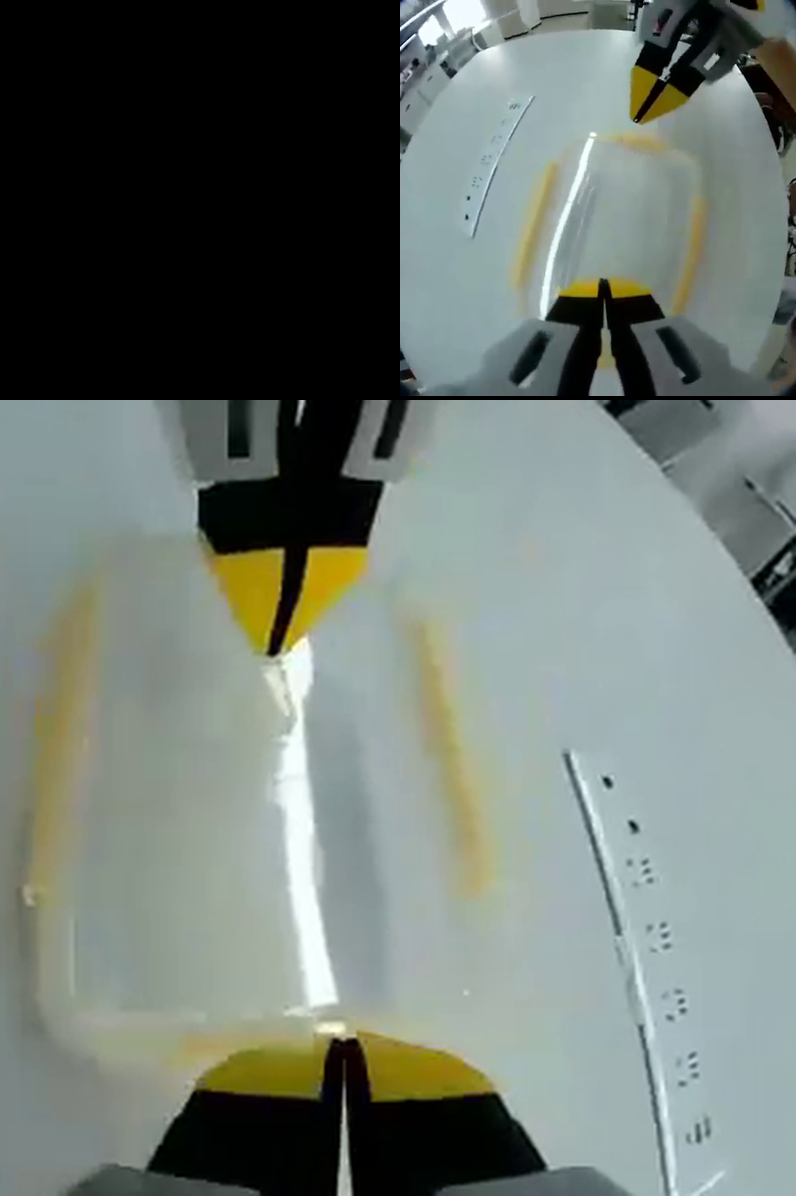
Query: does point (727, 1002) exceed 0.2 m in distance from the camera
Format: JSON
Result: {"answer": true}
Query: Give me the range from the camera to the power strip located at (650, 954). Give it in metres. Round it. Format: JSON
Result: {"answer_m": 0.31}
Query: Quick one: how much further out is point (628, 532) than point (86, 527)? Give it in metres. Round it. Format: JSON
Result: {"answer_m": 0.32}
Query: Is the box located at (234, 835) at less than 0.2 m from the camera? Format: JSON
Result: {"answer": false}
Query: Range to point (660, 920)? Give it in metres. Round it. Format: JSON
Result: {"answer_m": 0.32}
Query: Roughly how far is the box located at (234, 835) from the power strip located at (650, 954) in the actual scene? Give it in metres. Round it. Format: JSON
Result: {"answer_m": 0.24}
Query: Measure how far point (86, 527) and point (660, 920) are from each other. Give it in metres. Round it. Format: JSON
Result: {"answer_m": 0.44}
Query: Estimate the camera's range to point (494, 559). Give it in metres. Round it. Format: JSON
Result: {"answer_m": 0.43}
